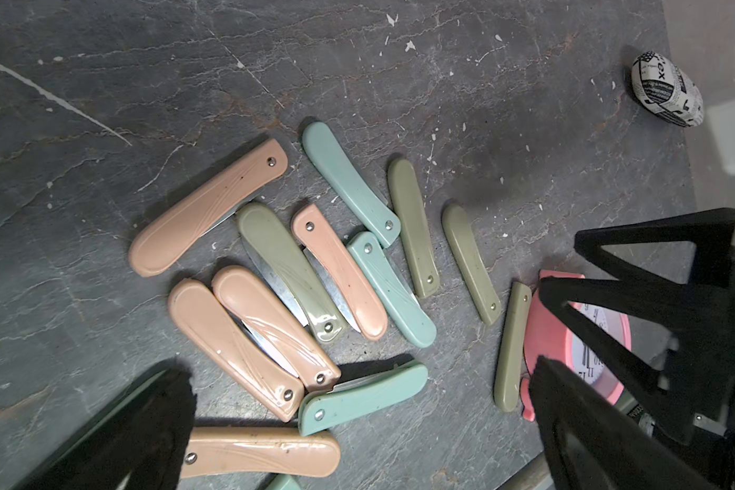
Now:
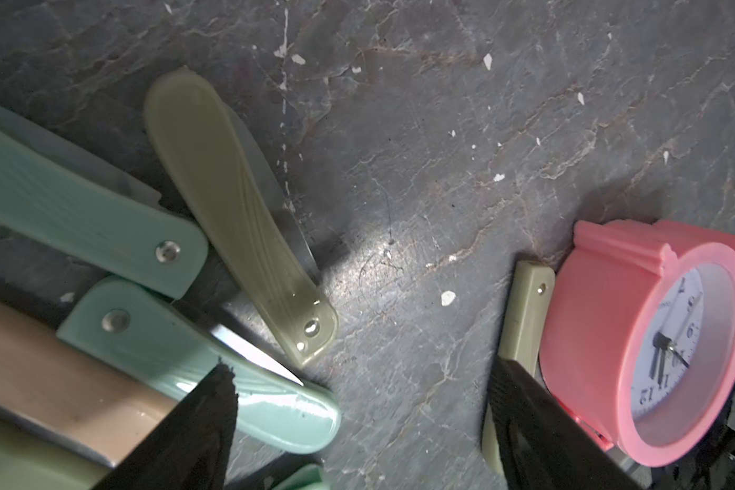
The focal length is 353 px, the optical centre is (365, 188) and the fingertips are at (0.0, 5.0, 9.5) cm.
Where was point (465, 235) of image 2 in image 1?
[490, 260]
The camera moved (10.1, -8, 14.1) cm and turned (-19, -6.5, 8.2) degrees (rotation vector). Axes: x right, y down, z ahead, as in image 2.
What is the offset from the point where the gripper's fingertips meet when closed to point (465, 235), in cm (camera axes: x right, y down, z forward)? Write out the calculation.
Same point in image 1: (490, 260)
Lens distortion: small
With the camera's turn undone = (490, 260) rotated by (19, 6.5, -8.2) degrees = (538, 120)
Shift in y = 120 - 235 = -115 px
Pixels from centre = 120 - 188 = -68 px
Depth = (focal length · move down - pixels from centre · move ahead) / shift = (353 · (-8) - (-68) · 14.1) / (-115) = (-2824 - (-958.8)) / (-115) = -1865.2 / (-115) = 16.2 cm
Right of the camera ≈ 4.6 cm
Down from the camera ≈ 2.0 cm
Offset = (right, down, depth) - fingertips = (4.6, 2.0, 16.2) - (0.0, 5.0, 9.5) = (4.6, -3.0, 6.7) cm
Would closing now pinch that exact spot? no
